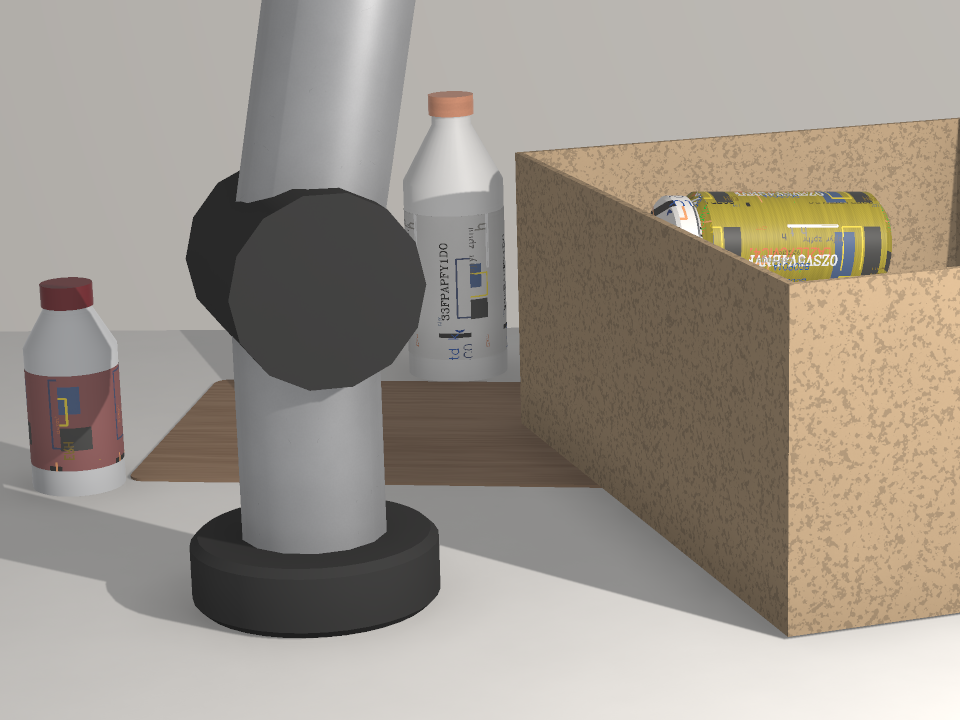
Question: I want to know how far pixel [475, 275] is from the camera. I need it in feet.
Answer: 5 feet.

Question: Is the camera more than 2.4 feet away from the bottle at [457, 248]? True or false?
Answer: True.

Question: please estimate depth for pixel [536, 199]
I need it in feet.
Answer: 5 feet.

